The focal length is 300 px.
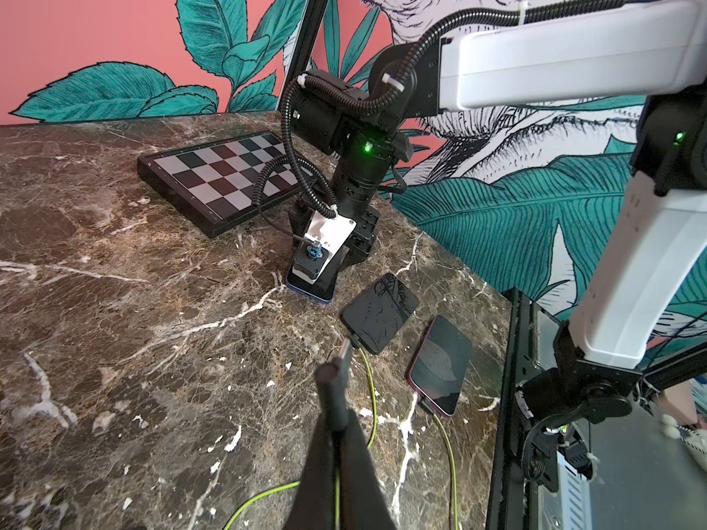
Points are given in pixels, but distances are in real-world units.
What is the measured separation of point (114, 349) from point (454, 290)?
1.732 ft

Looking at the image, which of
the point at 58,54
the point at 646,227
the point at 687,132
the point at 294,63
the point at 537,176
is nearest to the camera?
the point at 687,132

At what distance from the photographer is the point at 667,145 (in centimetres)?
25.4

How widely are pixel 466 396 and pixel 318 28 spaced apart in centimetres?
79.9

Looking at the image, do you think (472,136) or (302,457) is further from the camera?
(472,136)

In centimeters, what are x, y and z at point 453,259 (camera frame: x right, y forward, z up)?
(21.9, 66.9, 1.4)

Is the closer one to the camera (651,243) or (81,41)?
(651,243)

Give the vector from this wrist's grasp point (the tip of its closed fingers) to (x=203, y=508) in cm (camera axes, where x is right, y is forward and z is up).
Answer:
(-11.0, 12.9, -12.6)

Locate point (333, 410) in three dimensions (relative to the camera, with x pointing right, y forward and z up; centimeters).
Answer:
(-0.5, 7.9, -3.6)

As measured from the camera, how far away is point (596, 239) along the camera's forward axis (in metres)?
0.61

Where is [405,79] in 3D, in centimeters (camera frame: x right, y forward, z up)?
(4.4, 25.5, 15.0)

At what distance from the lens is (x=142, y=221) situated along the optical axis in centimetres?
35.7

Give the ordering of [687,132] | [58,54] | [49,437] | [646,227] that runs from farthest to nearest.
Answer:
1. [58,54]
2. [646,227]
3. [687,132]
4. [49,437]

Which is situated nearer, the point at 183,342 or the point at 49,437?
the point at 49,437

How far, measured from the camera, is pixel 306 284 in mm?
400

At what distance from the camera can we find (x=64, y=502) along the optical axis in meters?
0.19

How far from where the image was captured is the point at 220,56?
0.58 m

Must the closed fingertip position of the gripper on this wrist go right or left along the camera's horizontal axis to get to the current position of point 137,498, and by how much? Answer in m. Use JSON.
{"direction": "left", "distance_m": 0.151}

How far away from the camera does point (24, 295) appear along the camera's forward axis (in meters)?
0.25

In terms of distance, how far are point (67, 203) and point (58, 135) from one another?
131 mm

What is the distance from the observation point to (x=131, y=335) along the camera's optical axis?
0.899 ft

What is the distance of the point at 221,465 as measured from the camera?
9.72 inches

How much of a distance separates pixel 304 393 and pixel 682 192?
37.5 cm

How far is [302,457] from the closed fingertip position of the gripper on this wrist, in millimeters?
224

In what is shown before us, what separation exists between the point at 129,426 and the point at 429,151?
2.236 feet

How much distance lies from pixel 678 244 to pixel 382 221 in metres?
0.42

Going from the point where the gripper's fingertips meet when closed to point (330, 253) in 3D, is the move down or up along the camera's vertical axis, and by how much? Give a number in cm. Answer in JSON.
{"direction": "up", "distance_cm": 6.1}
